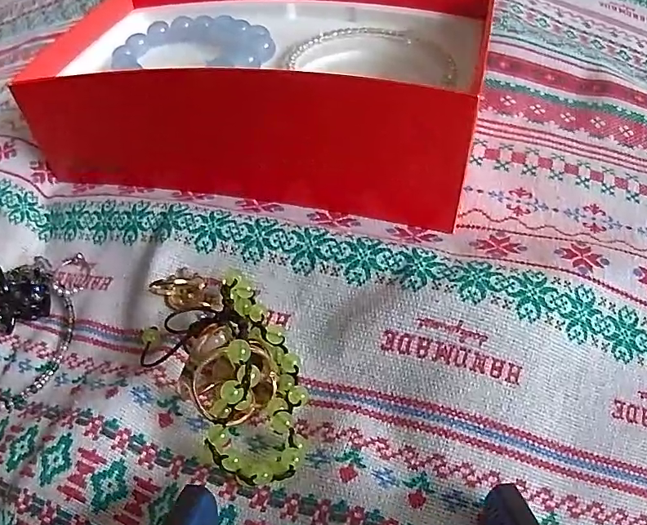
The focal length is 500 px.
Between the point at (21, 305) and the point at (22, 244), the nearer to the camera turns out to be the point at (21, 305).
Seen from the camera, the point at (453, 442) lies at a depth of 124 mm.
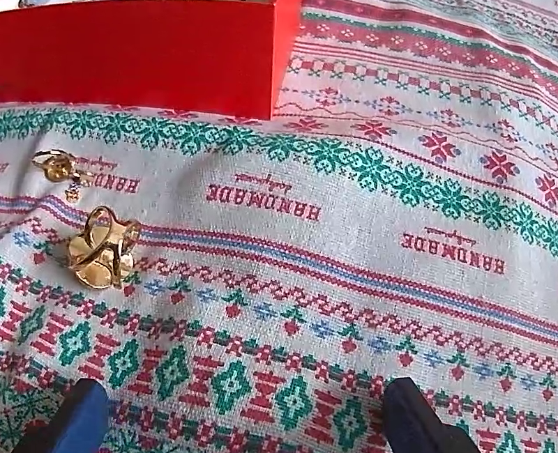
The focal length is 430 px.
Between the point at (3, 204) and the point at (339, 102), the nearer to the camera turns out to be the point at (3, 204).
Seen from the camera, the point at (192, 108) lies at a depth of 192 mm.
